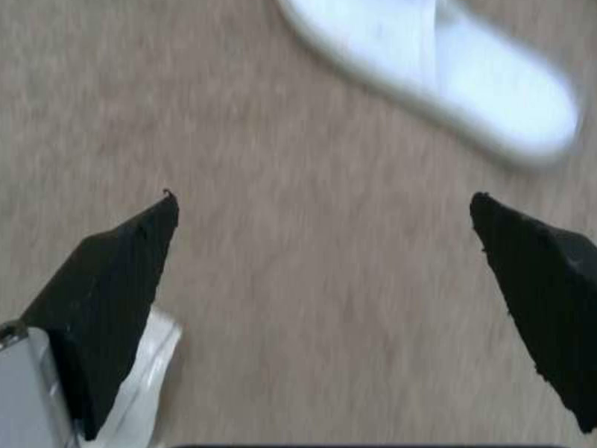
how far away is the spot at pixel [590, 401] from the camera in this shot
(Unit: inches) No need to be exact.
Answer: 3 inches
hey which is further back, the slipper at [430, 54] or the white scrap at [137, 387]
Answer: The slipper
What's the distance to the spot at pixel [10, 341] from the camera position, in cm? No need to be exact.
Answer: 7 centimeters
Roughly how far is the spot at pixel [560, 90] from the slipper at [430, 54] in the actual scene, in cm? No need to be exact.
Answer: 11 centimeters
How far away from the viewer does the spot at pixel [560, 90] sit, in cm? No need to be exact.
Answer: 29 centimeters
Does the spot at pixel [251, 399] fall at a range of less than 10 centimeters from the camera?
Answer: Nope
